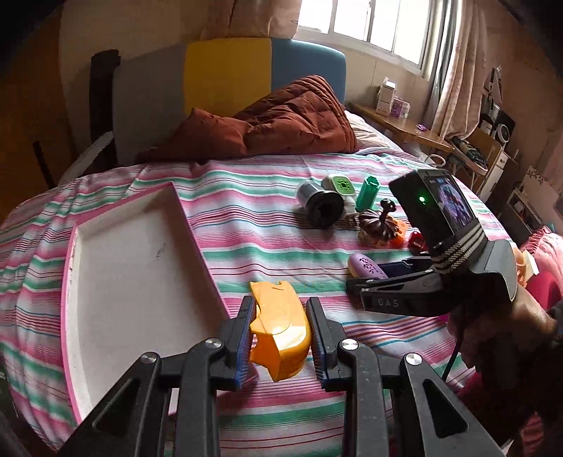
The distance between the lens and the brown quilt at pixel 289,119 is 17.1 inches.
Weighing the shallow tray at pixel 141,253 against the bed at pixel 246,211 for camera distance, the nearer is the shallow tray.
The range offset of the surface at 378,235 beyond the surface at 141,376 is 8.7 inches.
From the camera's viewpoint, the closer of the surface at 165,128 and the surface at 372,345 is the surface at 372,345.
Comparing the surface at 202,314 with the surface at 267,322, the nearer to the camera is the surface at 267,322.
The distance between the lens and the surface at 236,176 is 14.4 inches.
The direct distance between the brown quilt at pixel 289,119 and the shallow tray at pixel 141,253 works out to 16.1 inches.
